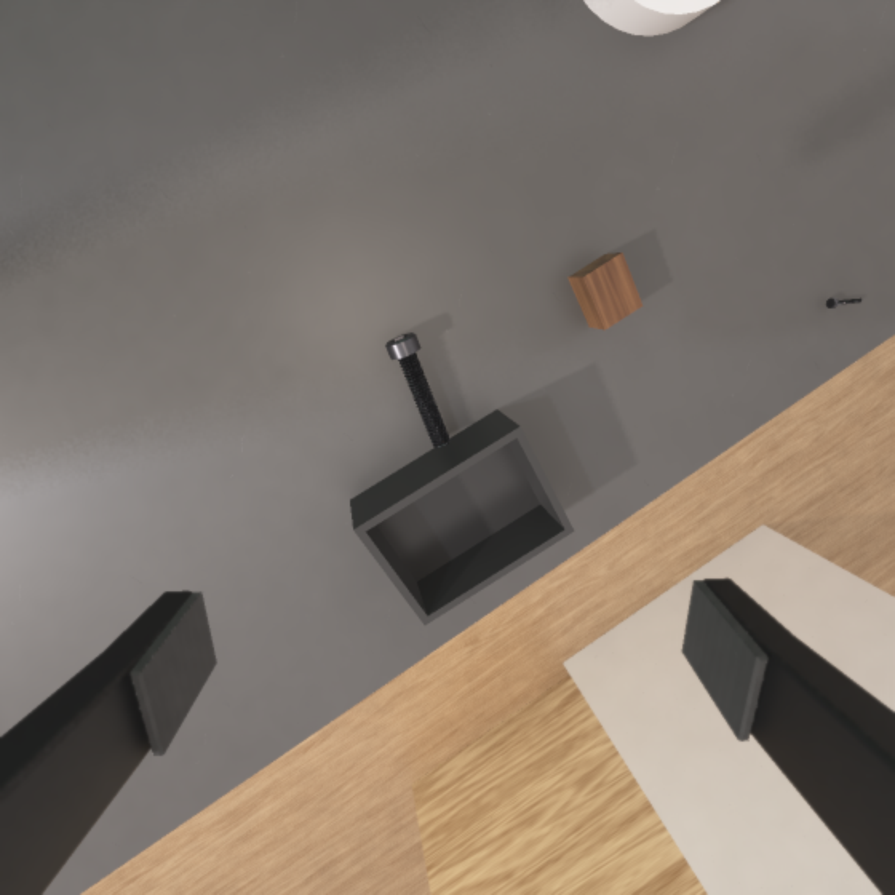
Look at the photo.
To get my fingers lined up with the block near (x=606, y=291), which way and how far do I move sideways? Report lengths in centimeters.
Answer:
9.5 centimeters to the right
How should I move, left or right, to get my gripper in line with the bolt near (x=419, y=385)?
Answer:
left
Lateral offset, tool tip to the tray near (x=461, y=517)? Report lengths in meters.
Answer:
0.011 meters to the right
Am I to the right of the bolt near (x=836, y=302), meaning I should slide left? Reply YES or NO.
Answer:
NO
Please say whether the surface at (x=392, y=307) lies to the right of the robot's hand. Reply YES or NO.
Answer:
NO
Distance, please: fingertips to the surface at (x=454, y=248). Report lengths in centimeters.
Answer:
22.9 centimeters
